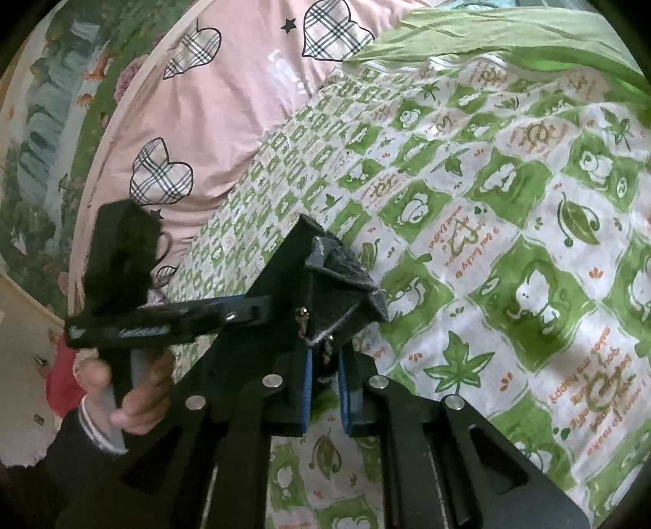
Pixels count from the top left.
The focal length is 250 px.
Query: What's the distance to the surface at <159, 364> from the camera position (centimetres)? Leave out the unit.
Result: 14.8
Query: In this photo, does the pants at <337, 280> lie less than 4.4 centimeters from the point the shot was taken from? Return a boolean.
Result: False
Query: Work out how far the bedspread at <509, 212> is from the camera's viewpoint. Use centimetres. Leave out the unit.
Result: 9.1
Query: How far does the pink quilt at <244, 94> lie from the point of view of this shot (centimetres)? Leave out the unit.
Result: 45.8
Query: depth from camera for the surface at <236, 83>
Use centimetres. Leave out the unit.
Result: 44.0
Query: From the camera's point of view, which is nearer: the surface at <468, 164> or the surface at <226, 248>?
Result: surface at <468, 164>
